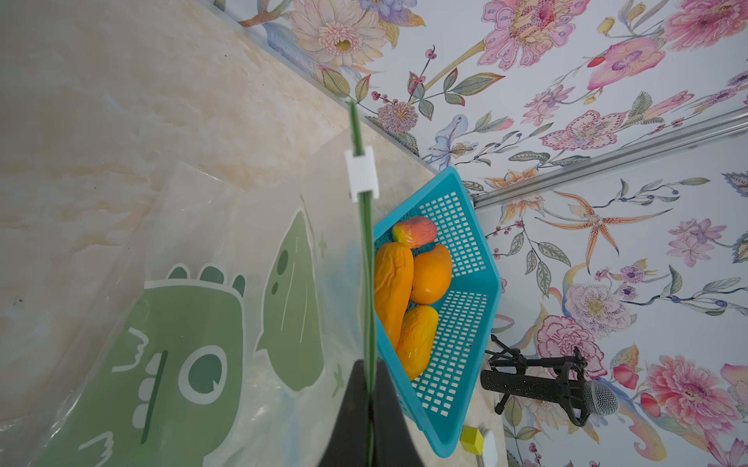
The gripper needs to line up with the limp bag seen at (203, 370); what side-to-side move does that take, in inches? Format: JSON Count right as positive.
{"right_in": -6.0}
Camera-to-mango seen at (432, 265) range, in inches? Format: JSON
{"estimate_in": 17.9}
gripper has to go right for the mango seen at (432, 265)? Format: JSON
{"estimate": true}
Tell me whether the jaws would still fall short of the basket seen at (434, 397) once pushed 10 inches along their axis. Format: JSON
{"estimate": false}
I'm the arm. In my wrist camera, how far is the basket seen at (434, 397) above or below where I'm pointing, in inches? Format: JSON Positive means up.
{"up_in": -11.3}
how much left or right till im lined up with the basket seen at (434, 397)
Give it in inches. Format: JSON Use signs: + is right.
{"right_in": 3.7}
Going 2.9 inches along the direction the fingers point: short of the limp bag seen at (203, 370) still? Format: JSON
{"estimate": true}
